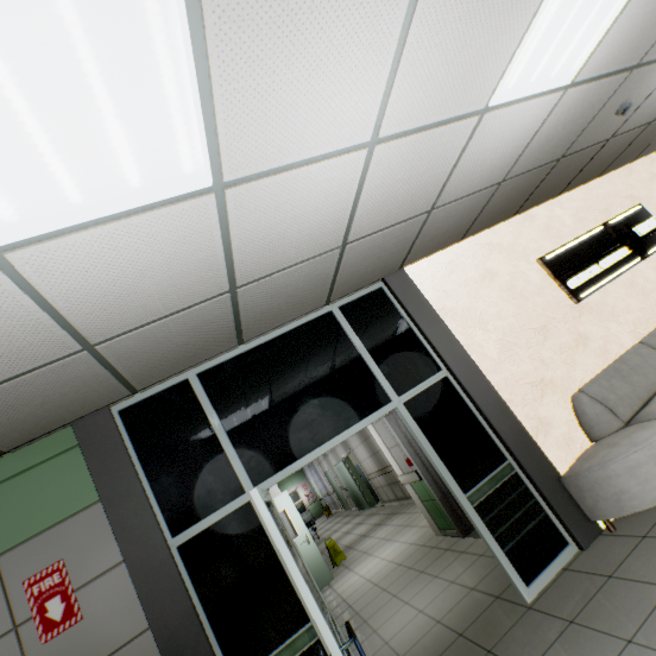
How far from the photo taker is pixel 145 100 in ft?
4.87

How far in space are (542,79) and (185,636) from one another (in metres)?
4.81

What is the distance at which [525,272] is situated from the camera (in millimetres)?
4768

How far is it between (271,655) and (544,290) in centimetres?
469

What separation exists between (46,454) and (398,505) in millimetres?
10015

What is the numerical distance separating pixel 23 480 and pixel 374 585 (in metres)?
5.21

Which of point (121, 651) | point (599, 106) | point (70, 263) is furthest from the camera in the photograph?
point (599, 106)

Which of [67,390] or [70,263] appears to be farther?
[67,390]

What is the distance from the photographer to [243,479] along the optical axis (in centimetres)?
329

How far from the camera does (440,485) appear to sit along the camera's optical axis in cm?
573

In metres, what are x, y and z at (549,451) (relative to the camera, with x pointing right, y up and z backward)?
(2.27, -1.26, -3.74)

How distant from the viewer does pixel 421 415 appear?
3.80 metres

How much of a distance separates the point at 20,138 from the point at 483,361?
4.01 metres

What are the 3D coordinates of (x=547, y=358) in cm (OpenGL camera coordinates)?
(253, -35, -424)

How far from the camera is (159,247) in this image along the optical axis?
7.05ft

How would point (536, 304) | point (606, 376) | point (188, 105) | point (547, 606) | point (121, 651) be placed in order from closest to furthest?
point (188, 105) → point (121, 651) → point (547, 606) → point (606, 376) → point (536, 304)

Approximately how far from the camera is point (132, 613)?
2.79 metres

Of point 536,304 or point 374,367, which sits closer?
point 374,367

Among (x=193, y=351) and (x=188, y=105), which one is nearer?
(x=188, y=105)

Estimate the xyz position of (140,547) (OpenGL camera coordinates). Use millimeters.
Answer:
(-1421, -1681, -2950)

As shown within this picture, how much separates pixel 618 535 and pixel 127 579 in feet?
13.4

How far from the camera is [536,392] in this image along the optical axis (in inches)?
158

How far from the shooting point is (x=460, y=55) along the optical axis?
213cm
